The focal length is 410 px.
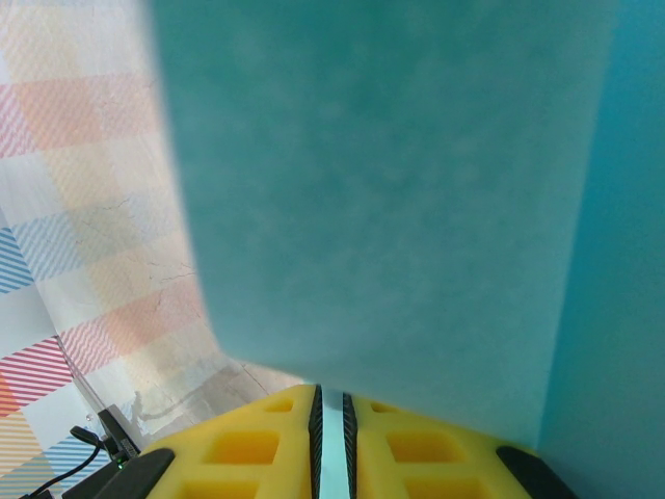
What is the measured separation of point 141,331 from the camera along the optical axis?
8.37 inches

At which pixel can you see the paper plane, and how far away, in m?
(395, 187), 0.059 m

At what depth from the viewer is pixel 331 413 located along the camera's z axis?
9.9 cm

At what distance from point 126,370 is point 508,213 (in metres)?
0.30

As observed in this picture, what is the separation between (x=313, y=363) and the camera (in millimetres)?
81

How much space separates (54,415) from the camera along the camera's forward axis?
62.6cm

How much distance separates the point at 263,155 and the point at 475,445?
5.8 centimetres

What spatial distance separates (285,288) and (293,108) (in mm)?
32

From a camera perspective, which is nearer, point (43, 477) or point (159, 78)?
point (159, 78)

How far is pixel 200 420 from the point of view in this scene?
195 mm

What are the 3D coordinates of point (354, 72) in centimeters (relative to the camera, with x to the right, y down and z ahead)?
(0.4, -2.5, 5.7)

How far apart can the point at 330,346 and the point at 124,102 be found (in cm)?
10.1

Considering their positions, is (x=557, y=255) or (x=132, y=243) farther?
(x=132, y=243)

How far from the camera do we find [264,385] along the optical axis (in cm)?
12.7

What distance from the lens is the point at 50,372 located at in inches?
24.02

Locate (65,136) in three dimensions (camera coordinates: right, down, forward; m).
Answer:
(-0.118, -0.052, 0.183)

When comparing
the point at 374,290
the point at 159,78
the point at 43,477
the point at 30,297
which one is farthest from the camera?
the point at 43,477

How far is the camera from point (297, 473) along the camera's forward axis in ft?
0.19
